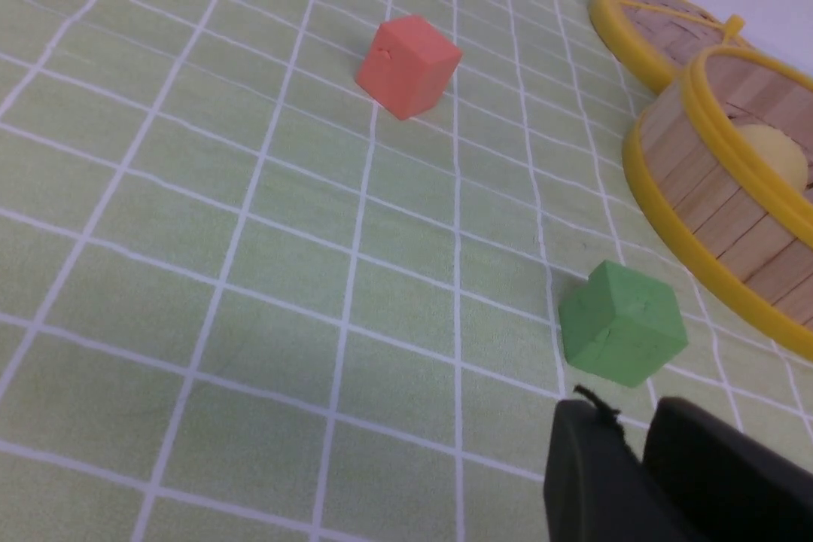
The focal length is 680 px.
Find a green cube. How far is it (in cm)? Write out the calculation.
Pixel: (623, 330)
Opposite edges: (561, 302), (683, 348)
Apparent size = √((683 − 561)² + (348 − 302)²) = 130 px
Physical size ≈ 5.4 cm
Distance = focal length × physical size ÷ apparent size = 680 × 5.4 ÷ 130 = 28.2 cm
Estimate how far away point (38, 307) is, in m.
0.212
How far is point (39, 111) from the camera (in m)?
0.265
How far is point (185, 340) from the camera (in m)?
0.225
